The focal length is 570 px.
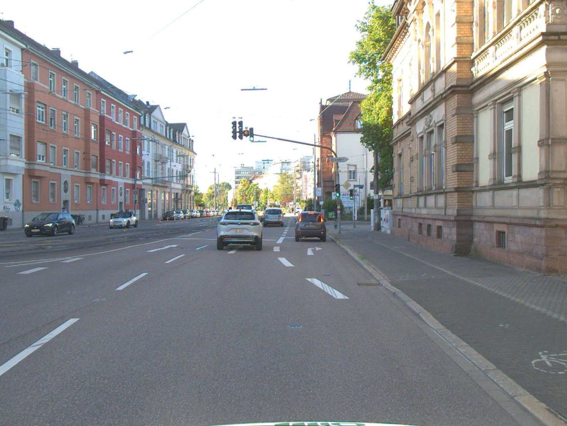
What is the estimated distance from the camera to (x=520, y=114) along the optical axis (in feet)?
47.0

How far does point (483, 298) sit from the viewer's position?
9.27m

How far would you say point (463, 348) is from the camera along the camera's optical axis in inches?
251

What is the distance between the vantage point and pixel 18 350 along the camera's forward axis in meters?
6.02

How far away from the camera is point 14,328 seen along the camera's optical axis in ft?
23.4

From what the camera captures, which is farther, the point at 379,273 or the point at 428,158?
the point at 428,158

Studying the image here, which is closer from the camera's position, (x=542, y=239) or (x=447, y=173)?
(x=542, y=239)

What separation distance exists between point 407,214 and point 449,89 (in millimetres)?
11613

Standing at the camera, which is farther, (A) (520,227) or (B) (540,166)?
(A) (520,227)

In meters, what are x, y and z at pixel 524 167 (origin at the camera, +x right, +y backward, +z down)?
(6.05, -14.30, -1.09)

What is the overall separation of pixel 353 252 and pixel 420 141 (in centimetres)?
676

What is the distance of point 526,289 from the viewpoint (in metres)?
10.00

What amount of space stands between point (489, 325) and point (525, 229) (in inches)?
288

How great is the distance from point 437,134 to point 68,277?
1383 cm

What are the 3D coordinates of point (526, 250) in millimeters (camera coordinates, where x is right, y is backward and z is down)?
(5891, -13821, 869)

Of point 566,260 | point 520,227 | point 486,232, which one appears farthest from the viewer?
point 486,232

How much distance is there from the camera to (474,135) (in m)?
18.0

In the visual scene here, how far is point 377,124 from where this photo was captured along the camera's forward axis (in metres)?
35.6

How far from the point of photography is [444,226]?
64.4ft

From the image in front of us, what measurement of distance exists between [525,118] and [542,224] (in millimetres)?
2818

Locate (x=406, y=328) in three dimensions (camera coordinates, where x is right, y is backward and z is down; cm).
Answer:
(161, -744, 143)

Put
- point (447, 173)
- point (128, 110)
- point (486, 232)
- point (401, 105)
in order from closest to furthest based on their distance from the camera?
point (486, 232)
point (447, 173)
point (401, 105)
point (128, 110)

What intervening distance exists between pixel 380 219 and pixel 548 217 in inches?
1058
